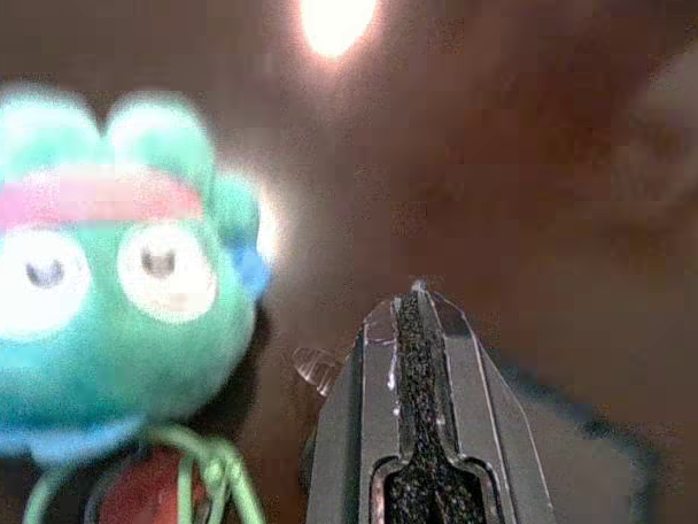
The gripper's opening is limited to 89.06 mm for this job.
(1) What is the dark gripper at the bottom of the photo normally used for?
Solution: Grasping and holding objects
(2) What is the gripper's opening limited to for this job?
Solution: 89.06 mm
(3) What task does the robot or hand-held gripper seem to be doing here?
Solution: It seems to be reaching toward the tabletop near a plush toy, perhaps to pick something up.
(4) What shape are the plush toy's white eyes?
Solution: They are round.
(5) distance camera the teal plush keychain at [102, 268]
Use inches. No need to be exact.
Solution: 4
